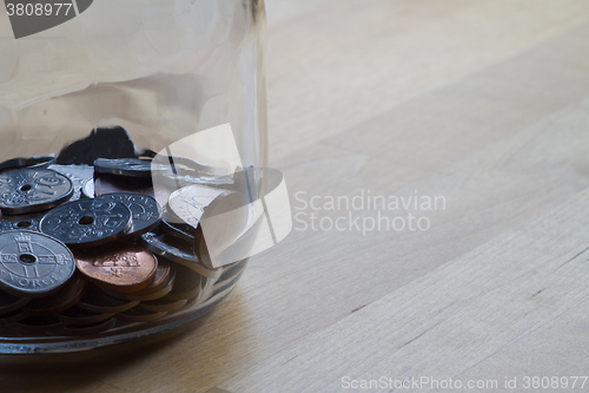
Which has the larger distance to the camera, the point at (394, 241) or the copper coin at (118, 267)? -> point at (394, 241)
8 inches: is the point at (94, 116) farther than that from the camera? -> Yes
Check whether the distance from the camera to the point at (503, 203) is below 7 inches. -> No
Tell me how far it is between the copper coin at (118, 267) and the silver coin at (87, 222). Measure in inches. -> 0.7
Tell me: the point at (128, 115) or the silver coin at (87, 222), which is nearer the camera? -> silver coin at (87, 222)
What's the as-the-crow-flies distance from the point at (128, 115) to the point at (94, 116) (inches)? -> 0.4
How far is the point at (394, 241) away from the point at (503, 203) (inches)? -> 1.7
